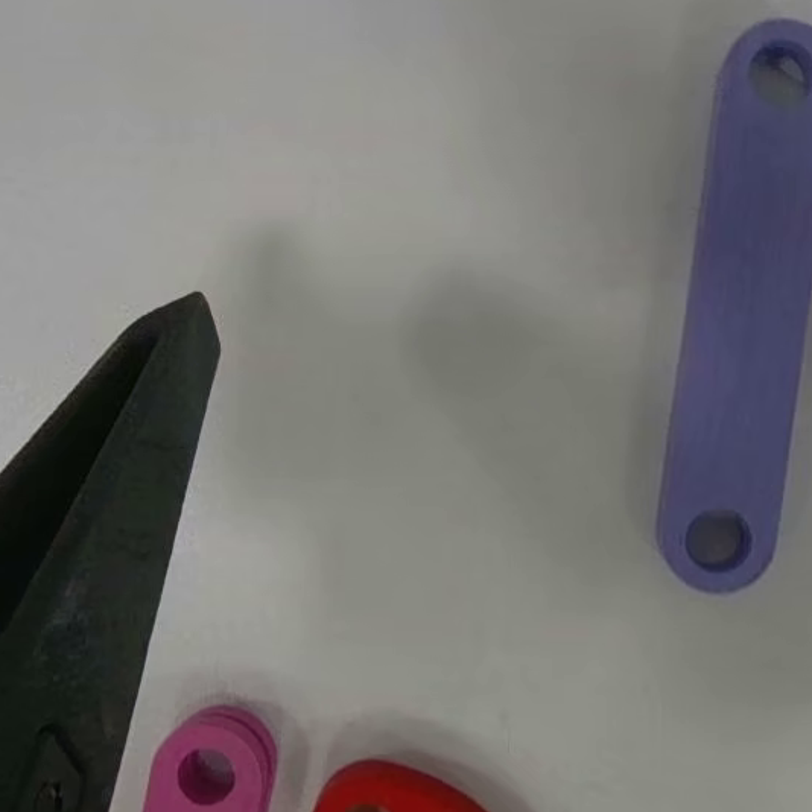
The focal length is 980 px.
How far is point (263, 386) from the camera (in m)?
0.16
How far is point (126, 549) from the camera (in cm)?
9.3
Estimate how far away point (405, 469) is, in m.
0.16
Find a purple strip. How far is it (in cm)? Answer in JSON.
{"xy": [751, 301], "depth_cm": 14.8}
